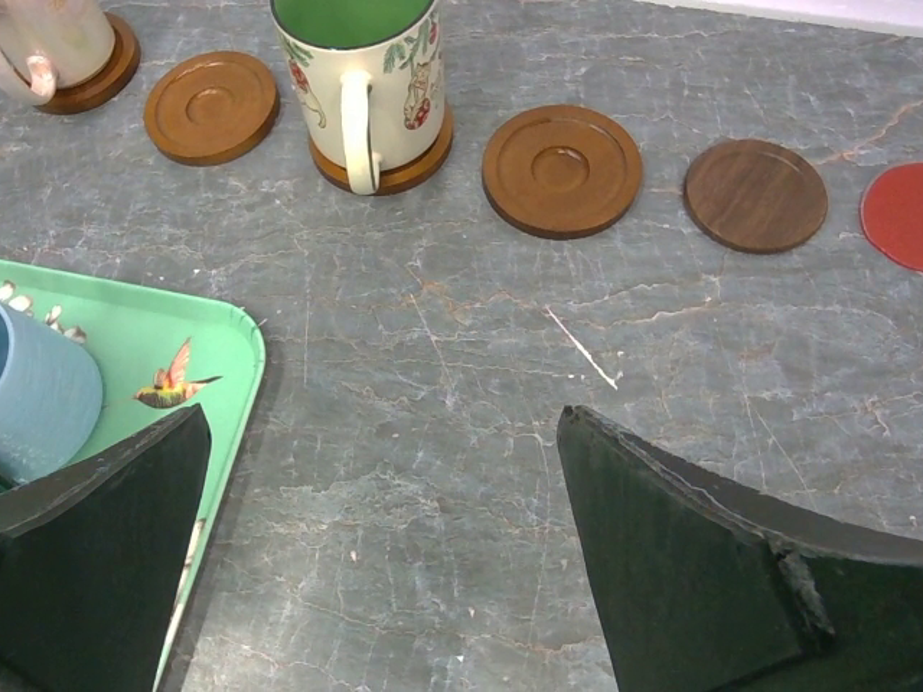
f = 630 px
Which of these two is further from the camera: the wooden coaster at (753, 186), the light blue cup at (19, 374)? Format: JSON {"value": "wooden coaster"}
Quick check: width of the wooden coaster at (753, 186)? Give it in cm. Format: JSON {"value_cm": 9.1}
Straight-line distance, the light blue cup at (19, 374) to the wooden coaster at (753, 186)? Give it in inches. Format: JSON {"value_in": 18.6}
